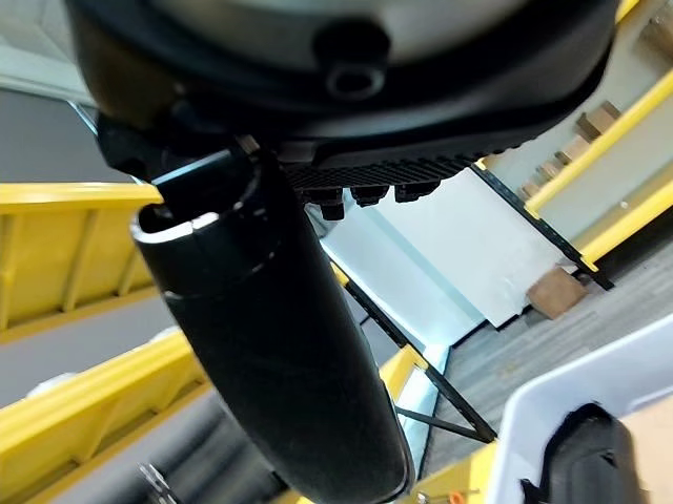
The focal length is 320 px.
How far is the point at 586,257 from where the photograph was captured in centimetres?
151.3

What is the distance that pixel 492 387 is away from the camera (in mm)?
1591

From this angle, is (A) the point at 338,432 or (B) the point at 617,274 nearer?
(A) the point at 338,432

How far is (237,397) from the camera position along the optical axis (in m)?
0.067

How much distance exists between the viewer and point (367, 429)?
7.6cm

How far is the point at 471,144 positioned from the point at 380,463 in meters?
0.079

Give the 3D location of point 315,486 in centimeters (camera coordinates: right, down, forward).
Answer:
(-0.5, 5.7, 8.0)

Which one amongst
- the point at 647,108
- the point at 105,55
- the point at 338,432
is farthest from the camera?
the point at 647,108

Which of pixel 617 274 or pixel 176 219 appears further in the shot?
pixel 617 274

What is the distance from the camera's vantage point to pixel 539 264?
1.850 meters

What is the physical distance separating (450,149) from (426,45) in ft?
0.072

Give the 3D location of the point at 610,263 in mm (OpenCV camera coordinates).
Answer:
(1436, 0, 1640)

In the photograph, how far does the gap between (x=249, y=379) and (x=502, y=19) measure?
0.074m

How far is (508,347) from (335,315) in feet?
6.711

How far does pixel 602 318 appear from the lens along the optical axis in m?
1.349

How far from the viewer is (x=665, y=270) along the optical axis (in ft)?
4.141

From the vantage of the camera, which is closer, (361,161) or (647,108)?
(361,161)

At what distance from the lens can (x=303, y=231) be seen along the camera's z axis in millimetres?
63

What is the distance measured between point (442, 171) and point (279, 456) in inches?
3.03

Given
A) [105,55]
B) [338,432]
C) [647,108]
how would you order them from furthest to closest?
[647,108] → [338,432] → [105,55]

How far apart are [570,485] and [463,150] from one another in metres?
0.546

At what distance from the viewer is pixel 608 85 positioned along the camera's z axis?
1.623 m

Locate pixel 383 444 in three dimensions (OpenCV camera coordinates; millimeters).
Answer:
(12, 46, 80)
